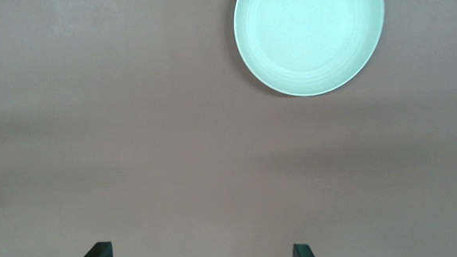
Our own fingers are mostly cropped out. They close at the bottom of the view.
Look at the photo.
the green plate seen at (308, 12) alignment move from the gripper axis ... 14 cm right and 22 cm up
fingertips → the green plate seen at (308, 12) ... 43 cm
